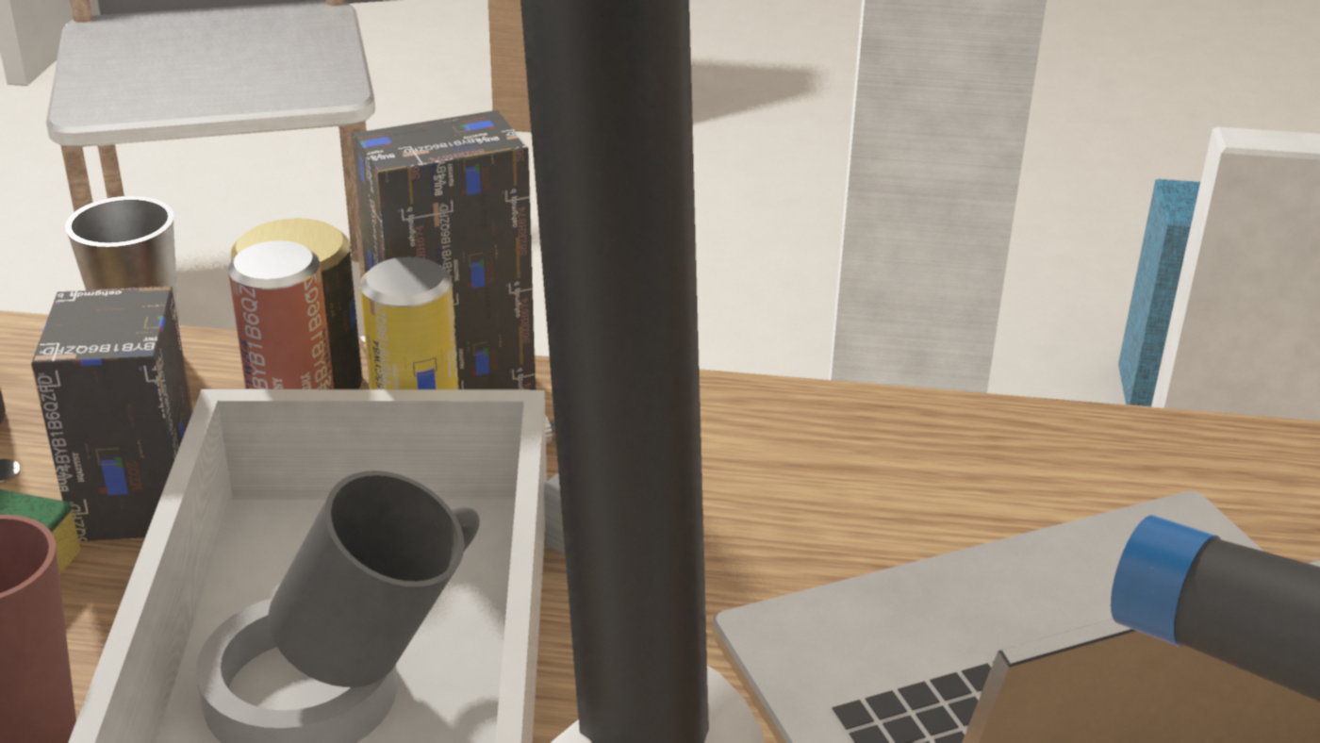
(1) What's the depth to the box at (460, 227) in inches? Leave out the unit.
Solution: 39.6
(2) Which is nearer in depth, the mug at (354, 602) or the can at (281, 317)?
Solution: mug
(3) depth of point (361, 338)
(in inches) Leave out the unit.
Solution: 45.0
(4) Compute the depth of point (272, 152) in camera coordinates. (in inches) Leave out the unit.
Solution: 125.6
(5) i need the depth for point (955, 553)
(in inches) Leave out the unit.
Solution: 37.4
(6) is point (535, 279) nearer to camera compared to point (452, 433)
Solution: no
